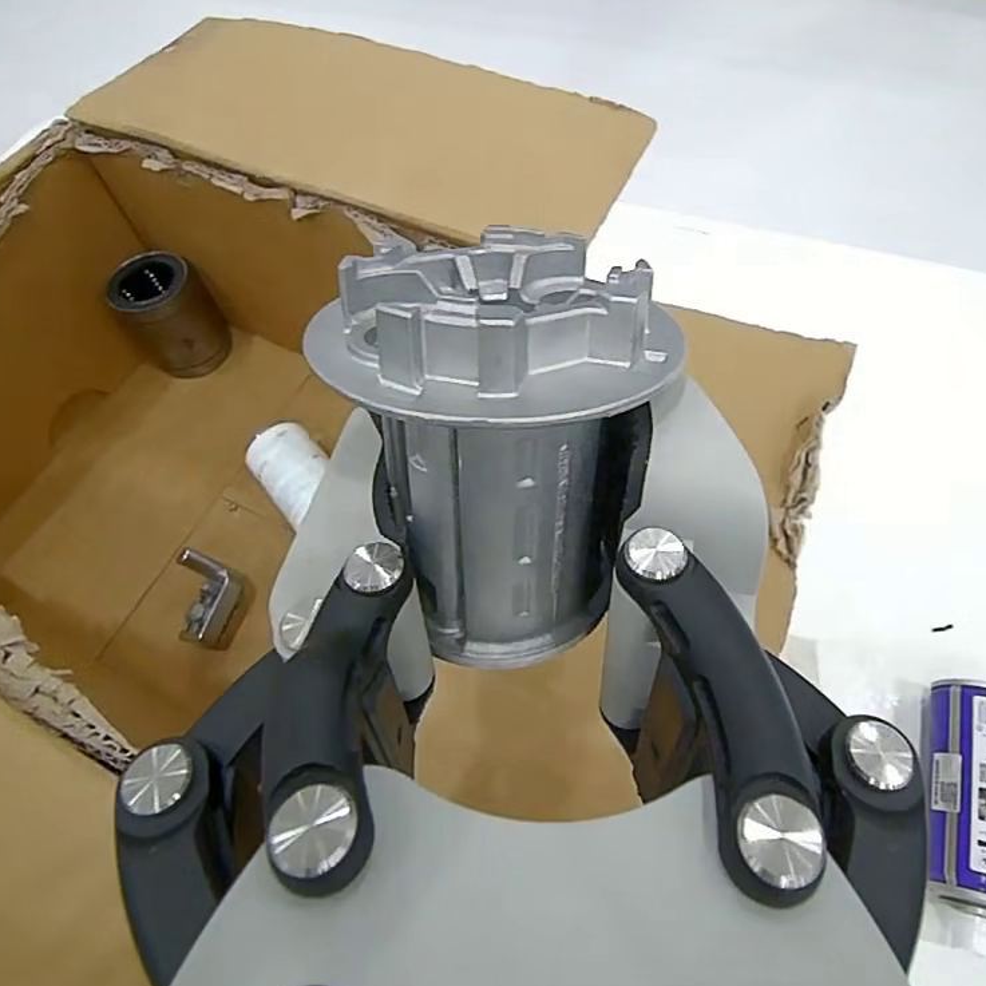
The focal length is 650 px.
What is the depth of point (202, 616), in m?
0.34
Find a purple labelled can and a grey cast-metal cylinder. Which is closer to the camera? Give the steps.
Purple labelled can: pixel (979, 795), depth ≈ 27.6 cm
Grey cast-metal cylinder: pixel (499, 407), depth ≈ 8.6 cm
Comparison: 8.6 < 27.6
Closer: grey cast-metal cylinder
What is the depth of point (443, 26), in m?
1.99
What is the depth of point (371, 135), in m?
0.33
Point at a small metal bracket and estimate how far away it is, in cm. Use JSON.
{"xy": [209, 597], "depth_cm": 34.7}
